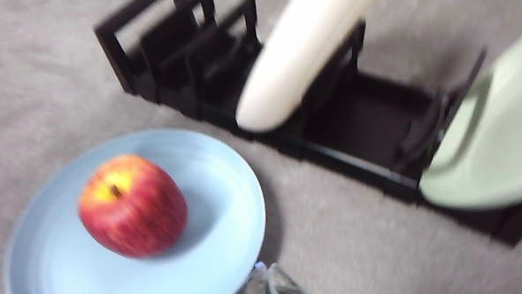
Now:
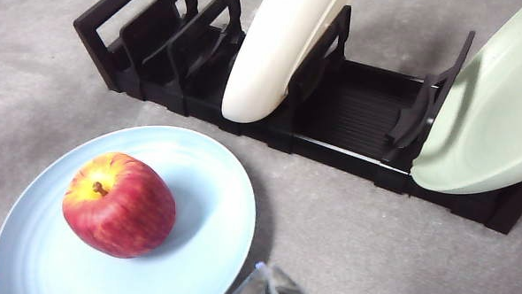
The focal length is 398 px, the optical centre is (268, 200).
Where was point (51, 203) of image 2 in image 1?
[67, 203]
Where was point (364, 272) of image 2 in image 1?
[371, 280]
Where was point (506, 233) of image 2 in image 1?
[513, 246]
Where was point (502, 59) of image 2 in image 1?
[513, 75]
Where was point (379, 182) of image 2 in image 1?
[388, 192]
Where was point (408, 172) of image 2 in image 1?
[417, 183]
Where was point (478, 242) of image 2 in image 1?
[484, 254]
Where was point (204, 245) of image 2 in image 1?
[214, 249]
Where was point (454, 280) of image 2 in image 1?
[460, 291]
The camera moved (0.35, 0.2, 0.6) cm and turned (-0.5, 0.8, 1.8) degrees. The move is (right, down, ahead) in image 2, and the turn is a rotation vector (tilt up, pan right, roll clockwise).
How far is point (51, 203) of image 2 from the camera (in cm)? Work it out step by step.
Match in image 1: (67, 203)
Lens distortion: small
With the camera's turn undone = (67, 203) rotated by (0.5, -0.8, -1.8) degrees = (60, 206)
Shift in x = 60 - 51 = 9 px, too small to triangulate
Depth ≈ 33.6 cm
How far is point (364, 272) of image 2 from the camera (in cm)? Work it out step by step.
Match in image 1: (371, 280)
Lens distortion: small
With the camera's turn undone = (371, 280) rotated by (0.5, -0.8, -1.8) degrees = (367, 273)
Shift in x = 367 - 364 = 3 px, too small to triangulate
Depth ≈ 28.3 cm
